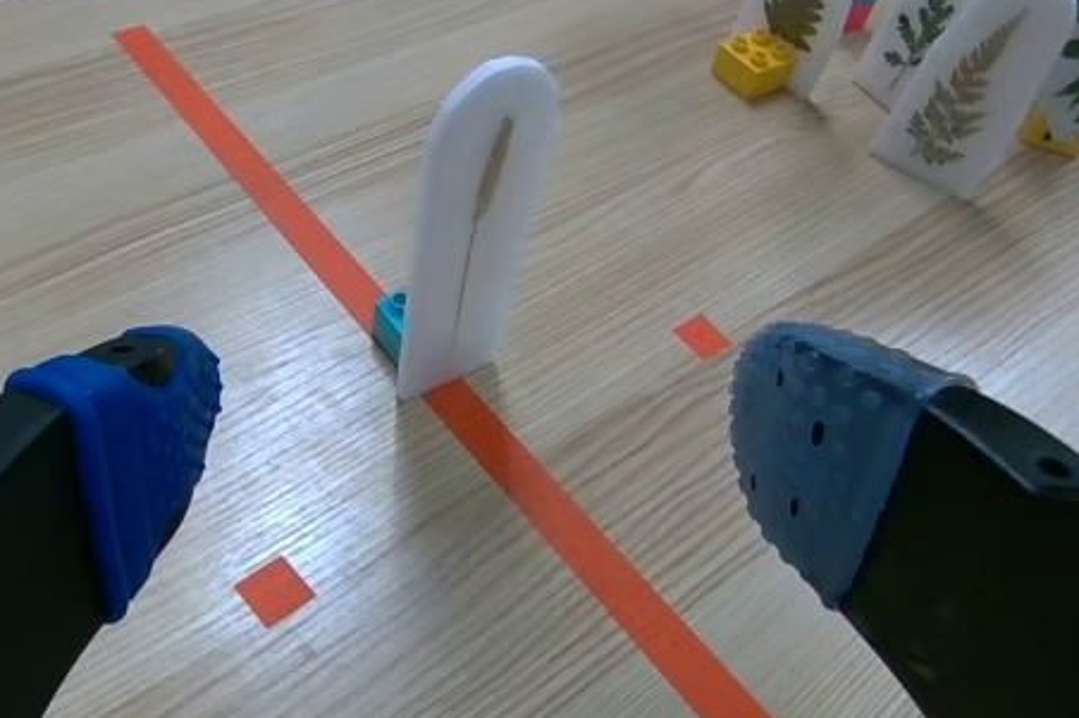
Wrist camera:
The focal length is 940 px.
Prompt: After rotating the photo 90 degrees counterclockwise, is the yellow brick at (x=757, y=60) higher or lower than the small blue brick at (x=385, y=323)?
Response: higher

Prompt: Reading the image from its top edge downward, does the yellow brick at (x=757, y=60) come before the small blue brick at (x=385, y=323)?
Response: yes

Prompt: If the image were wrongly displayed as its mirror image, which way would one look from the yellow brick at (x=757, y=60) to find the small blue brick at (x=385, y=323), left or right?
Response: right

